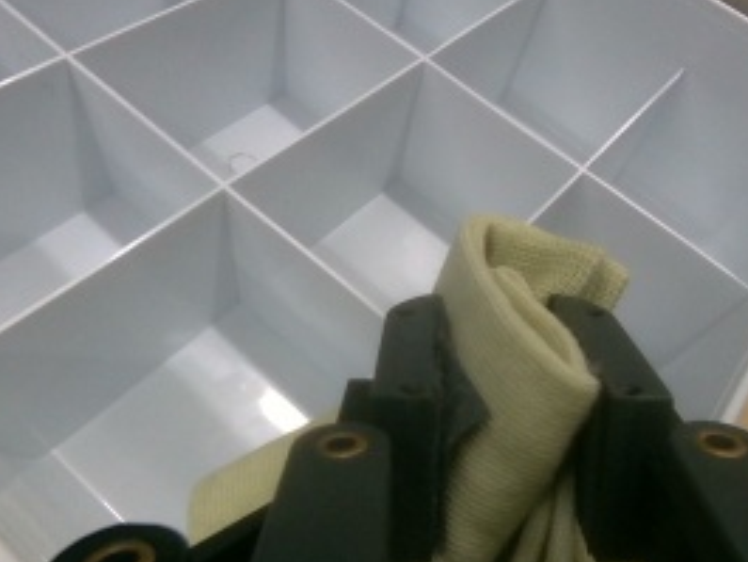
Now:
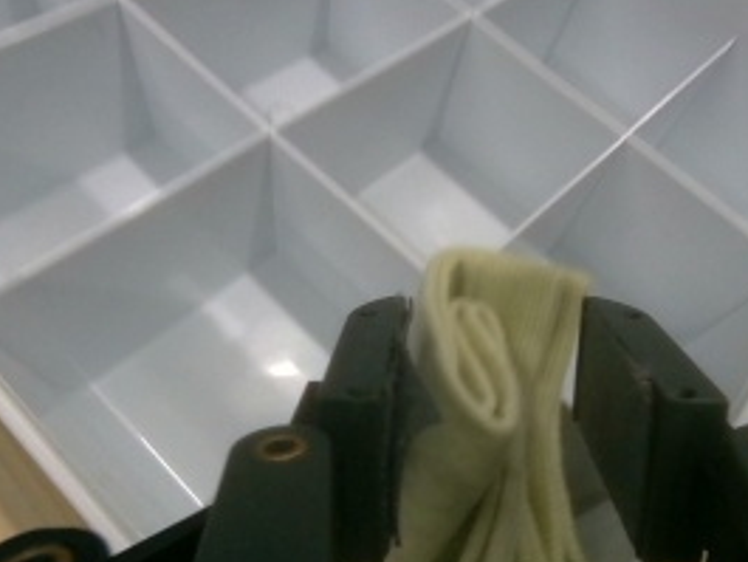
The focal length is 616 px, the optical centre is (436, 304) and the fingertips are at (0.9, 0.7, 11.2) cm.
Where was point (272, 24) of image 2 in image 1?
[227, 76]
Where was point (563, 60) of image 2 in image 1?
[520, 96]
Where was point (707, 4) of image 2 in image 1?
[655, 37]
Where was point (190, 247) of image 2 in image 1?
[151, 304]
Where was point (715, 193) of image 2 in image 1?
[677, 219]
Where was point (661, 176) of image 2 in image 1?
[621, 207]
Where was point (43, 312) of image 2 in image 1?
out of view
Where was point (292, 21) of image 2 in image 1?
[246, 73]
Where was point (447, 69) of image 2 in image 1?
[404, 112]
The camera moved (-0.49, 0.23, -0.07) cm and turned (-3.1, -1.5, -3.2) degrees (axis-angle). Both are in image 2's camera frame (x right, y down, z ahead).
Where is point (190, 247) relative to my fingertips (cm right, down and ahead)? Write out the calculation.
In image 1: (151, 304)
Lens distortion: small
Corrected for the turn = (151, 304) rotated by (3.1, 1.5, 3.2) degrees = (171, 256)
Shift in x = 171 − 190 = -19 px
Pixels from centre = 171 − 436 = -265 px
Depth = (focal length × move right − pixels from centre × move ahead) / shift = (616 × (-0.49) − (-265) × (-0.07)) / (-19) = (-301.84 − 18.55) / (-19) = -320.39 / (-19) = 16.9 cm
Right of the camera = (x − centre x) × depth / focal length = (190 − 436) × 16.9 / 616 = -6.7 cm
Down from the camera = (y − centre y) × depth / focal length = (247 − 304) × 16.9 / 616 = -1.6 cm
From the fingertips = (right, down, depth) − fingertips = (-6.7, -1.6, 16.9) − (0.9, 0.7, 11.2) = (-7.6, -2.3, 5.7) cm
Is that point where the fingertips would close? no
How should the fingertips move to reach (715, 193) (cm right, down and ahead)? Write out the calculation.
In image 1: (677, 219)
Lens distortion: small
Corrected for the turn = (677, 219) rotated by (3.1, 1.5, 3.2) degrees = (703, 198)
Shift in x = 703 − 715 = -12 px
Pixels from centre = 703 − 436 = 267 px
Depth = (focal length × move right − pixels from centre × move ahead) / shift = (616 × (-0.49) − 267 × (-0.07)) / (-12) = (-301.84 − (-18.69)) / (-12) = -283.15 / (-12) = 23.6 cm
Right of the camera = (x − centre x) × depth / focal length = (715 − 436) × 23.6 / 616 = 10.7 cm
Down from the camera = (y − centre y) × depth / focal length = (193 − 304) × 23.6 / 616 = -4.3 cm
From the fingertips = (right, down, depth) − fingertips = (10.7, -4.3, 23.6) − (0.9, 0.7, 11.2) = (9.8, -5.0, 12.4) cm
Is that point where the fingertips would close? no
